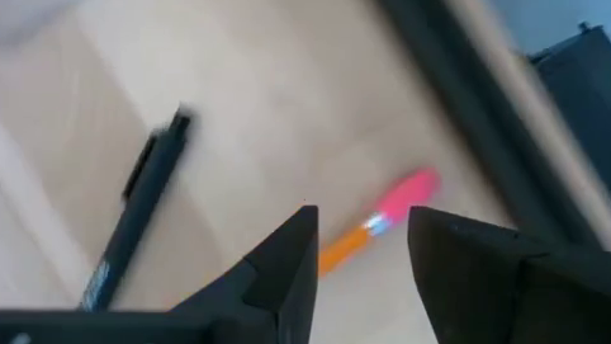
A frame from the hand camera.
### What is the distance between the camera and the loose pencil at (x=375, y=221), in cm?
around 16.0 cm

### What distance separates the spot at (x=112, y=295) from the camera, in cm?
around 16.5 cm

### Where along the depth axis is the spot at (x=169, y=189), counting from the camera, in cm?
around 16.3 cm

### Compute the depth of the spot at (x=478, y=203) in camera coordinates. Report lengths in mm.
around 157 mm

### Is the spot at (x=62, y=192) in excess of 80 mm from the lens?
yep

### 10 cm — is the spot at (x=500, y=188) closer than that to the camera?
nope

